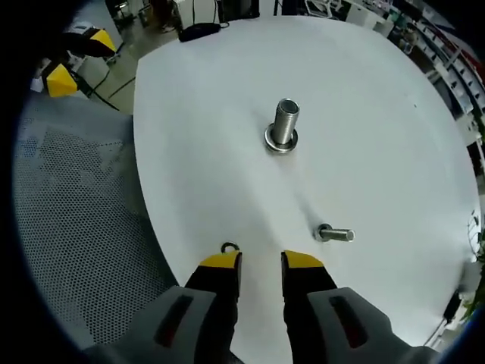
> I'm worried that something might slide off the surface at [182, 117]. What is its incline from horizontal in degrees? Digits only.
0
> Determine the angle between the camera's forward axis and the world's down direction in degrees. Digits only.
15
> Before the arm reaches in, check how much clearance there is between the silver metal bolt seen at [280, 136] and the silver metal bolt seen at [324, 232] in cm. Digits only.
8.3
